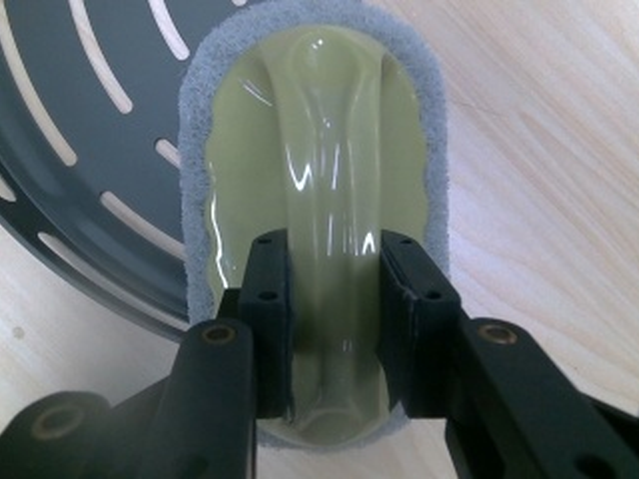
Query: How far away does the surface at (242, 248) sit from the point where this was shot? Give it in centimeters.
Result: 12.2 centimeters
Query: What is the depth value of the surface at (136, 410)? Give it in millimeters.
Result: 64 millimeters
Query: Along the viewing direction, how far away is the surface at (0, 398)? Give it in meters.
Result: 0.225 meters
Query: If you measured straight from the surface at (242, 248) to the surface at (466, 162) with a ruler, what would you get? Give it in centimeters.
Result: 15.6 centimeters
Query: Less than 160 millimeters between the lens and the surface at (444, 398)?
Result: Yes
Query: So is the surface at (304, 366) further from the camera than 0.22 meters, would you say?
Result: No
